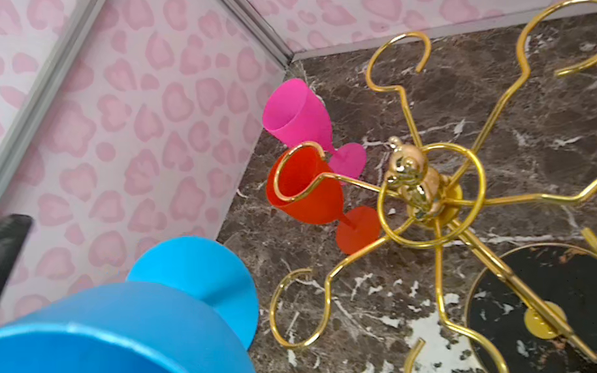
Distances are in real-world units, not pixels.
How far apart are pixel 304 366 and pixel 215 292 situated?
1.444ft

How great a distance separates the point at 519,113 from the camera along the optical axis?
0.599 m

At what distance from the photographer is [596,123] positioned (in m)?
0.537

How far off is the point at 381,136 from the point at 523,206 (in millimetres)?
245

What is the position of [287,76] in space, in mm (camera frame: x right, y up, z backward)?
(-29, 218, -961)

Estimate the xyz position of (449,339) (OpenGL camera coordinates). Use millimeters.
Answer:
(174, -169, -523)

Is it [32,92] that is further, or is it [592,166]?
[32,92]

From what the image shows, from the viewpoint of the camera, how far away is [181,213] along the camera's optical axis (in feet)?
2.934

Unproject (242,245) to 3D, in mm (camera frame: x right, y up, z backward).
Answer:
(-109, -106, -812)

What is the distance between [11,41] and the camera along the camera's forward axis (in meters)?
0.652

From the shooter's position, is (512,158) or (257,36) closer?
(512,158)

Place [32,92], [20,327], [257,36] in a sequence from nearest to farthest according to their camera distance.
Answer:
1. [20,327]
2. [32,92]
3. [257,36]

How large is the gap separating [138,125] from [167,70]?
11.6 centimetres

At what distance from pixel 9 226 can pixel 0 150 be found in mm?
512

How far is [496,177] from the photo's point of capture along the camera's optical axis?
581 mm

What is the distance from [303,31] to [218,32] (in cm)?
17.6

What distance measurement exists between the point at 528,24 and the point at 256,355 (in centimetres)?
59.1

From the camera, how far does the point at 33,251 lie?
0.702 meters

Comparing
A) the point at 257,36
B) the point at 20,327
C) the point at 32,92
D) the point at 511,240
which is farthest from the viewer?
the point at 257,36

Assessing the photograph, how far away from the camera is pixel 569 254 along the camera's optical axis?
18.63 inches

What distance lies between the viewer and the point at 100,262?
0.785 meters

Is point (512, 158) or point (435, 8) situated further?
point (435, 8)

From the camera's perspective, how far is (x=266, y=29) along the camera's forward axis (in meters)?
0.960
